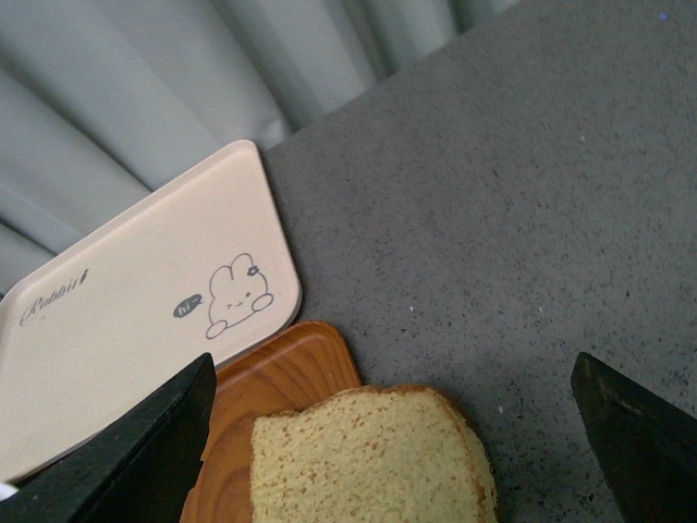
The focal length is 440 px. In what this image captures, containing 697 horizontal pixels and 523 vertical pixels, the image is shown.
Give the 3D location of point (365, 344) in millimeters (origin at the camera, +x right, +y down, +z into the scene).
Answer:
(11, 54, 299)

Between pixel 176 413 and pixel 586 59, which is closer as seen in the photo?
pixel 176 413

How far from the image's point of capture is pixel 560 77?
0.351m

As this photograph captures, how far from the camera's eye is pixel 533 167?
0.317 meters

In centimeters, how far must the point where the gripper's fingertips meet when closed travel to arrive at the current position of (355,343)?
20.5

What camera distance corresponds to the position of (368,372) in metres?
0.286

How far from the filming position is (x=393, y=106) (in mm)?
423

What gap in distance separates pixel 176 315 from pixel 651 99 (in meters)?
0.413

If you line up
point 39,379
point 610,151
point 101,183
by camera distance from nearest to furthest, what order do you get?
point 610,151, point 39,379, point 101,183

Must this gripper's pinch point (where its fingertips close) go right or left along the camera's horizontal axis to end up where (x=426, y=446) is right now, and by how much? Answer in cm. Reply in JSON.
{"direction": "right", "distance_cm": 3.0}

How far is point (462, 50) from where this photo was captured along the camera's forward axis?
42.4cm

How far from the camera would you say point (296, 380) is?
30.3 cm

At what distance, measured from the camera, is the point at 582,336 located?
0.242 metres

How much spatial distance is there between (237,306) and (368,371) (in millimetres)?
136

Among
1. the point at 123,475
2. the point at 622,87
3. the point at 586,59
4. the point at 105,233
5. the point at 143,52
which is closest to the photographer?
the point at 123,475

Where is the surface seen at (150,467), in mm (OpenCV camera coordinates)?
(-34, 34, 73)

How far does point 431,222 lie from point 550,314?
0.111 m

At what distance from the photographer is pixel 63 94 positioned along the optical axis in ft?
1.317

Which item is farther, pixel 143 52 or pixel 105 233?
pixel 105 233

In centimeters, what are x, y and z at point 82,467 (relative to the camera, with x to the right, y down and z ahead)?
(-4.0, 3.0, 6.5)

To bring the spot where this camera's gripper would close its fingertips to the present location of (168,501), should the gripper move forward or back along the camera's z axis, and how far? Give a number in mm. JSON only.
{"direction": "back", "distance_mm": 20}

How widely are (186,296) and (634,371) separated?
347 millimetres

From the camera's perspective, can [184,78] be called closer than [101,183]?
Yes

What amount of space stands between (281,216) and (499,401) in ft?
0.827

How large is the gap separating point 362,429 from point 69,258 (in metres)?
0.454

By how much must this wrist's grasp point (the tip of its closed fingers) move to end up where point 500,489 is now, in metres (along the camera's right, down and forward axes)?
(0.070, 0.092, 0.120)

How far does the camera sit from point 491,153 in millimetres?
340
